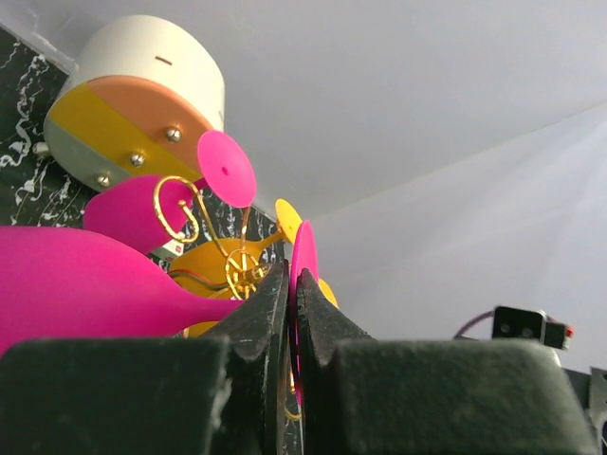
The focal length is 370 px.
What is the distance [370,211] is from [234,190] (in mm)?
782

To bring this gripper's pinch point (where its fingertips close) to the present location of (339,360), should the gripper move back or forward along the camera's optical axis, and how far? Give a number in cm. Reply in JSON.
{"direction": "back", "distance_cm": 11.6}

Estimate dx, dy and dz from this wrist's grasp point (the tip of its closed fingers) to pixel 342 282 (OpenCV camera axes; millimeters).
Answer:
(128, 126, 866)

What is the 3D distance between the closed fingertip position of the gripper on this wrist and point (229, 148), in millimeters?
231

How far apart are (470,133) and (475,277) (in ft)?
1.16

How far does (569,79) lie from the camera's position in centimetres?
78.5

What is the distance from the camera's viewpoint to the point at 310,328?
8.5 cm

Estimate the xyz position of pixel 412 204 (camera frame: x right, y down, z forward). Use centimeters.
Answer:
(31.1, -6.9, 99.9)

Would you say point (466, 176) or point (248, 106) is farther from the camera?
point (466, 176)

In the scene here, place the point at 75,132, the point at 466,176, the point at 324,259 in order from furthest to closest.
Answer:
1. the point at 324,259
2. the point at 466,176
3. the point at 75,132

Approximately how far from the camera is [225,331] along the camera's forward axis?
8.5 centimetres

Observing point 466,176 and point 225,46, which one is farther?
point 466,176

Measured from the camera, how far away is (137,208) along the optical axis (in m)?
0.36

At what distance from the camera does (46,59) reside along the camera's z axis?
62.4cm

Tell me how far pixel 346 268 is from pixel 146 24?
735 mm

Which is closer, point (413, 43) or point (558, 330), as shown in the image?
point (558, 330)

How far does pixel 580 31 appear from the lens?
0.70 m

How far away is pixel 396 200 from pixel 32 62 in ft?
2.81

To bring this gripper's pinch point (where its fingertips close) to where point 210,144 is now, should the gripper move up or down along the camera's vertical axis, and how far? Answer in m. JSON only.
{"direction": "up", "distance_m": 0.094}

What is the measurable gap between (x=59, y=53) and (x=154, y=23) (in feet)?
0.78

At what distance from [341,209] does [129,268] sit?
0.99m

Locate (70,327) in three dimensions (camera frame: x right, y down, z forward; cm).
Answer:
(-8.9, 3.9, 14.5)

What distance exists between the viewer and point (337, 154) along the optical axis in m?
0.95

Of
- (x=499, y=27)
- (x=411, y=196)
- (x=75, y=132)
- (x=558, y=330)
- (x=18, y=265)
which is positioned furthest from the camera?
(x=411, y=196)

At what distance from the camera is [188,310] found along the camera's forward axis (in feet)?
0.56

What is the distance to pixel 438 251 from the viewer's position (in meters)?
0.90

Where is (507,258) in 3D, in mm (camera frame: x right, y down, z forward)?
(460, 62, 801)
